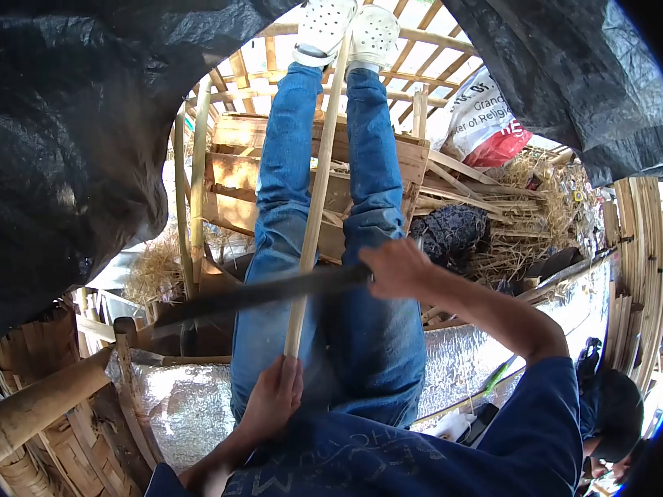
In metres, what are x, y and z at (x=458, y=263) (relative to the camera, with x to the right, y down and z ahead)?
(0.474, 0.056, 0.866)

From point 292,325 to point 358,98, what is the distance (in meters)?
0.487

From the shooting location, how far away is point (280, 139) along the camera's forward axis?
1.451 feet

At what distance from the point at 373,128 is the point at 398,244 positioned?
28.0 cm

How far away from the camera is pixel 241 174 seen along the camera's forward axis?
64.1 cm

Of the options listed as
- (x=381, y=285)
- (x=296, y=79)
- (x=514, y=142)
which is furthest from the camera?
(x=514, y=142)

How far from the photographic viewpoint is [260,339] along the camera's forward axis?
35.0cm

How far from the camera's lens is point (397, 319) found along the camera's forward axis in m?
0.389

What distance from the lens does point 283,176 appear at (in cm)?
43.2

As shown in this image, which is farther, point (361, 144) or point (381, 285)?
point (361, 144)

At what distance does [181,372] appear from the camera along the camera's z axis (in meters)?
0.428

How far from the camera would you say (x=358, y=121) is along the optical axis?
50.7cm

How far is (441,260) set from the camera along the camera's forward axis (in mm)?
797

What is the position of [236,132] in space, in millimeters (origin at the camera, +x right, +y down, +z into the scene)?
(-260, -322, 620)

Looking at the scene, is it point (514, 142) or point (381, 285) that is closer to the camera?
point (381, 285)

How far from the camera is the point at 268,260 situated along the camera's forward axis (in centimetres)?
41.0

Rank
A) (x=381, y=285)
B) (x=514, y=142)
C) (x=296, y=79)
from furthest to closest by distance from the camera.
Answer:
1. (x=514, y=142)
2. (x=296, y=79)
3. (x=381, y=285)

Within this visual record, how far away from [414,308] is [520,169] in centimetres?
116.5

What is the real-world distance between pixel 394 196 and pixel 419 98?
51.2cm

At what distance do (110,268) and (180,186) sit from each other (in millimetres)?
634

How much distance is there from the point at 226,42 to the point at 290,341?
63.6 cm

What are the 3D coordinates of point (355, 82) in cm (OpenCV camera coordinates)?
(6.3, -38.0, 49.6)
